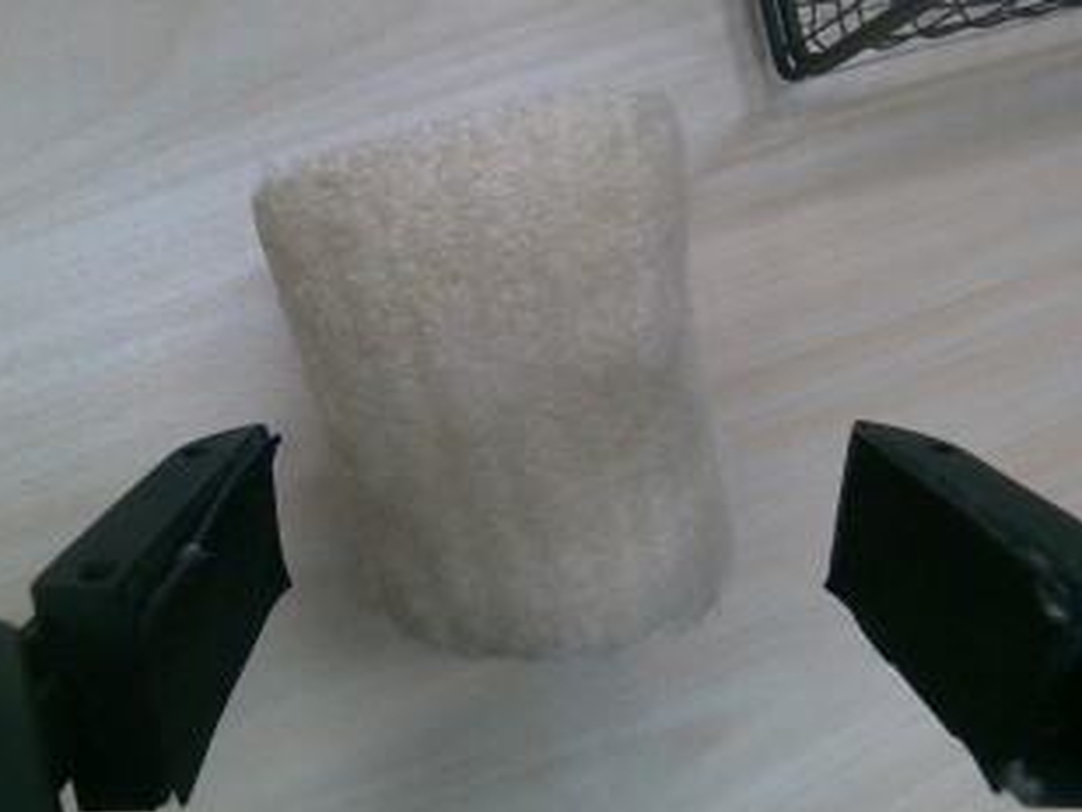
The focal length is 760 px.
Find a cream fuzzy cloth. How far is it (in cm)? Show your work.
Location: (474, 236)
Edge pixels: (453, 124), (585, 650)
Apparent size = sqrt((585 - 453)^2 + (650 - 124)^2) = 542 px
Physical size: about 7.0 cm
Depth = focal length * physical size / apparent size = 760 * 7.0 / 542 = 9.8 cm
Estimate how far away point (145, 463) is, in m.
0.148
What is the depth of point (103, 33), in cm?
14.1
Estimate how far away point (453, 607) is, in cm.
10.6
